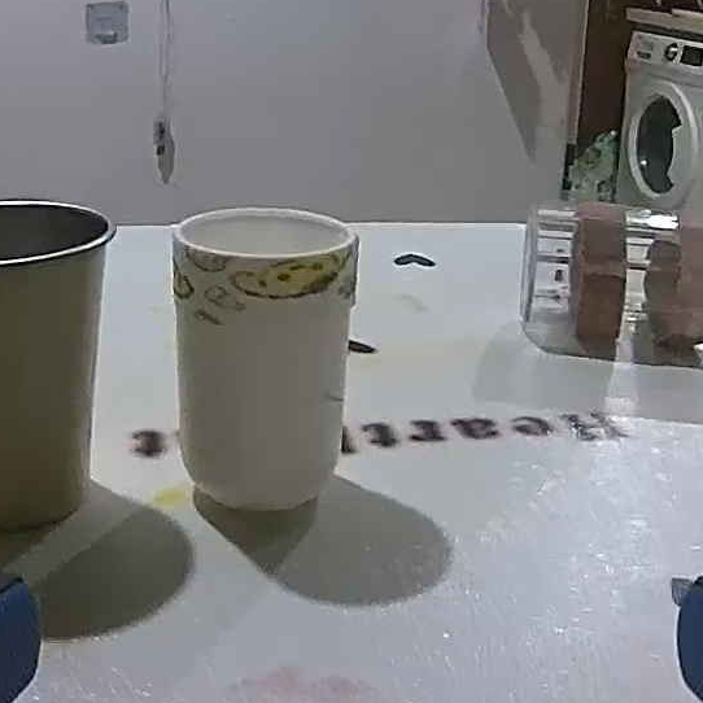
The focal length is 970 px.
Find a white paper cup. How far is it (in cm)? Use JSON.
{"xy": [263, 280], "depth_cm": 29.8}
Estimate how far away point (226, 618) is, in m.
0.287
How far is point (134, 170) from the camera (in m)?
1.244
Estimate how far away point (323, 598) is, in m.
0.298
